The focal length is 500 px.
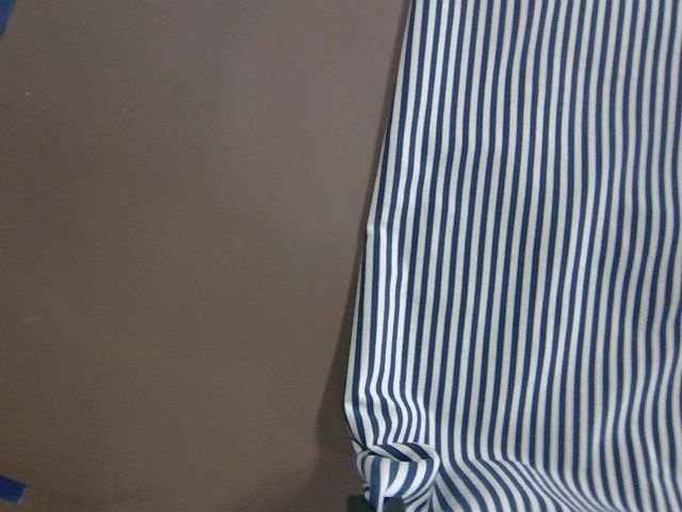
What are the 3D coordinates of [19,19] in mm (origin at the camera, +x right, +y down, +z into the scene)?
(-157, -117, 240)

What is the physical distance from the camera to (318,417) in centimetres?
23.3

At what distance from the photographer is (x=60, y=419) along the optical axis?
233 millimetres

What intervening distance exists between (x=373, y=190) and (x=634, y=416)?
168 mm

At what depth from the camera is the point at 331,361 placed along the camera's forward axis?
233 mm

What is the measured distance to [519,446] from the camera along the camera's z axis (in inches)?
9.41

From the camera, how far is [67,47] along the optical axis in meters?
0.239

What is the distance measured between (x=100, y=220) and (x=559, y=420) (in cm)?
24.2

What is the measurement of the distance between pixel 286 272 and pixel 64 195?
113 millimetres

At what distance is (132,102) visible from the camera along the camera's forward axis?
0.238 meters

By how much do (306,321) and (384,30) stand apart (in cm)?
14.4

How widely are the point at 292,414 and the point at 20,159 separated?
179mm

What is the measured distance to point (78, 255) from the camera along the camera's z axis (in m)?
0.236

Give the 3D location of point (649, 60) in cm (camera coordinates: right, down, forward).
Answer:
(15.2, -9.8, 24.3)

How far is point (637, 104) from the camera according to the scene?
9.57 inches

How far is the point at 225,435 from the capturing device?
0.233 meters

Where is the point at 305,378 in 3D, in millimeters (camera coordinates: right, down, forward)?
(-17, 56, 233)

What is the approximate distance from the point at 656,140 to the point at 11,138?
1.032ft
